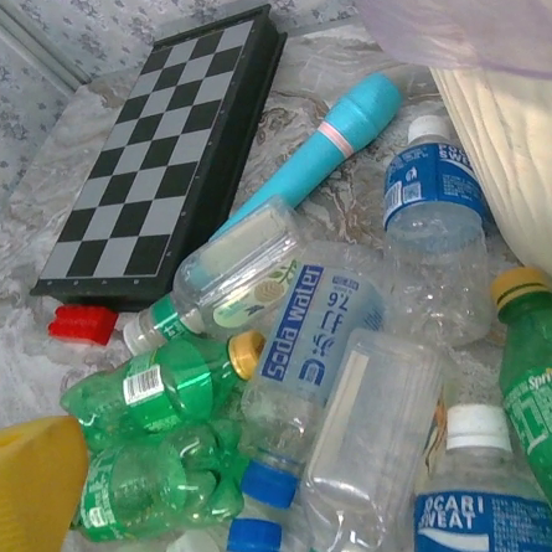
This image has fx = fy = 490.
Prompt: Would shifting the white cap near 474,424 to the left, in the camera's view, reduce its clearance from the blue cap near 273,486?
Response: yes

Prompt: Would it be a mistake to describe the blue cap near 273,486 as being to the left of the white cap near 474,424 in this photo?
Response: no

